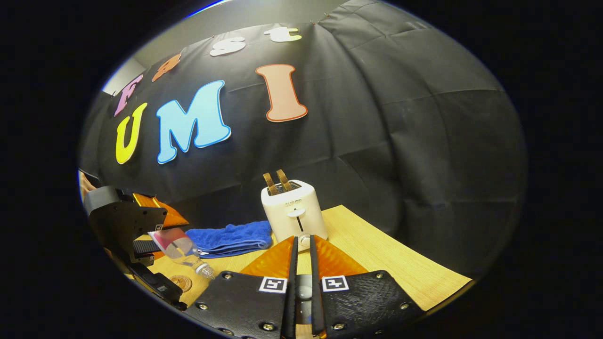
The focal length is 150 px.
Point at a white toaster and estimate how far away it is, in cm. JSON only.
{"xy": [292, 207], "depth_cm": 29.6}
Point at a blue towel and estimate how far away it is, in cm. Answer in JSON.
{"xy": [229, 241], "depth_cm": 35.5}
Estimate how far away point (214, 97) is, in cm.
42.9
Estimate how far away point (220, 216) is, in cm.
47.1
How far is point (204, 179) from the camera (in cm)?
44.5
